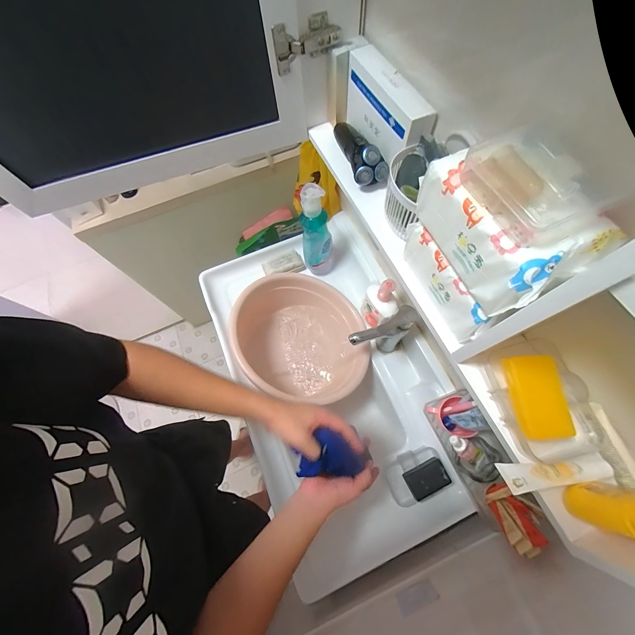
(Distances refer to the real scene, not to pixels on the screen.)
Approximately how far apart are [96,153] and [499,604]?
929 millimetres

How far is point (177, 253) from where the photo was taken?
110.7cm

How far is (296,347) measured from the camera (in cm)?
79.5

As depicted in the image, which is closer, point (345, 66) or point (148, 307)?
point (345, 66)

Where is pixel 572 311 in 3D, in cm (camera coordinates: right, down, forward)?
(29.4, -0.7, 32.1)

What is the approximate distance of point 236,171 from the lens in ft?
3.100

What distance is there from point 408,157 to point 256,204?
786 millimetres

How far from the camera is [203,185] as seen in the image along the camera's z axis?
0.928m

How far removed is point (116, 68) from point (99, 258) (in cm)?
230.8

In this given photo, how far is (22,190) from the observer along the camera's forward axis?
469mm

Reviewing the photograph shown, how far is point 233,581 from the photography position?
0.381 meters

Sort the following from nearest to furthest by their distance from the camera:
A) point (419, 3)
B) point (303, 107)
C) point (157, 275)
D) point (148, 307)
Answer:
point (419, 3), point (303, 107), point (157, 275), point (148, 307)

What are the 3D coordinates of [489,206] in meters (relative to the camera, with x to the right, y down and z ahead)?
(0.153, -0.098, 0.247)

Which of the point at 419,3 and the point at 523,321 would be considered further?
the point at 419,3

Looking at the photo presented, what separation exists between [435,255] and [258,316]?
55.8cm

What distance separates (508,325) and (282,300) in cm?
61.2

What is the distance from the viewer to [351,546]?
0.577 meters

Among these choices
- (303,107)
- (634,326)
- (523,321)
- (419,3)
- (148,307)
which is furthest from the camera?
(148,307)

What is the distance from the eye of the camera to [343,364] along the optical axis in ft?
2.529

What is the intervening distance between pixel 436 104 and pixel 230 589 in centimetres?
71.5

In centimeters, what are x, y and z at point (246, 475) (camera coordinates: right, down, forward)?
(-34.1, 75.2, 132.6)

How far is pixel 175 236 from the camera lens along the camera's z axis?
40.62 inches

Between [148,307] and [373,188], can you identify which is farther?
[148,307]
